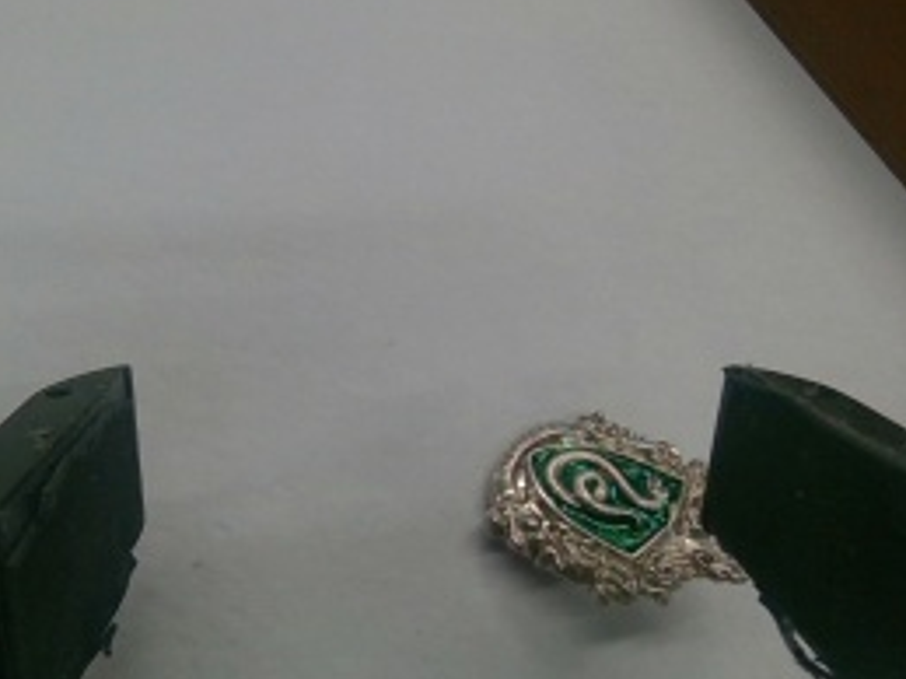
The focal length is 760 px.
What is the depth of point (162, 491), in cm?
11.7
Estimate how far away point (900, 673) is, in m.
0.067
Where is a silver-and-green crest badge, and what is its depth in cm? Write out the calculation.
Pixel: (596, 488)
Edges: (513, 454), (739, 580)
Apparent size = √((739 − 513)² + (580 − 454)²) = 259 px
Real size ≈ 4.1 cm
Depth = focal length × real size ÷ apparent size = 760 × 4.1 ÷ 259 = 12.0 cm
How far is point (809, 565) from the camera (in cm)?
7.8
